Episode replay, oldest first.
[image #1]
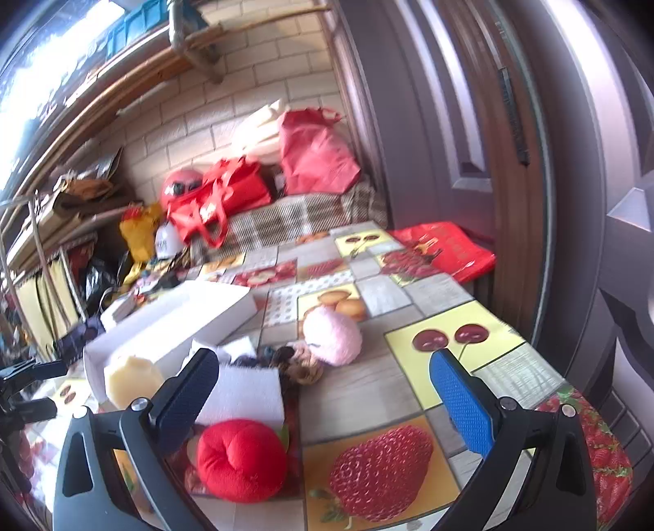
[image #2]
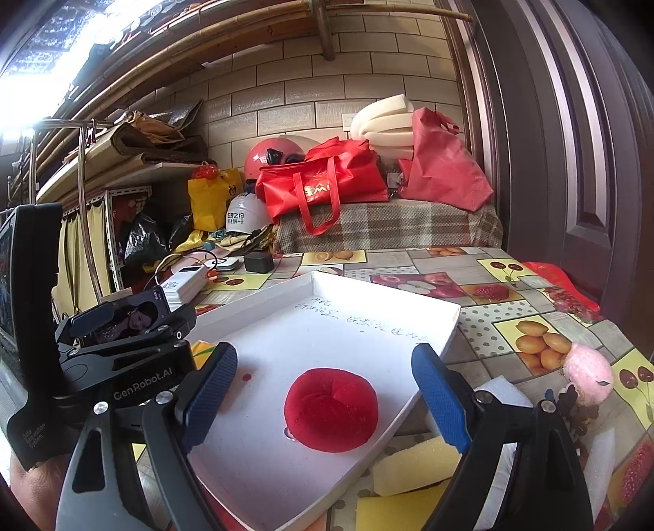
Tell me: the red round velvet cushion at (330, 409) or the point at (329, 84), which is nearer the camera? The red round velvet cushion at (330, 409)
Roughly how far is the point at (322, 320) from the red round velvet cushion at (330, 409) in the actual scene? 20.3 cm
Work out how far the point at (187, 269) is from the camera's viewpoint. 49.6 cm
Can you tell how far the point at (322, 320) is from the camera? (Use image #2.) 34.6 cm
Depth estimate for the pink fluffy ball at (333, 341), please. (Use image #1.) 23.0 cm
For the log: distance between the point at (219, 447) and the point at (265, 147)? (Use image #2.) 92.5 cm
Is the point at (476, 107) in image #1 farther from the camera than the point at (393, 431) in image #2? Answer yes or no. Yes
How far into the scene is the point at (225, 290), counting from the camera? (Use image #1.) 43.3 cm
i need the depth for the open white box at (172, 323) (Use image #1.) 43.2 cm
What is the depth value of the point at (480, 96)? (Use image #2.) 60.5 cm
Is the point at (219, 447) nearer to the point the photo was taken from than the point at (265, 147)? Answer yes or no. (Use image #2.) Yes
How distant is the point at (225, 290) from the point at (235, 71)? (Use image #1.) 117.7 cm
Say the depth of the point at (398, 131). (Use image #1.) 71.9 cm
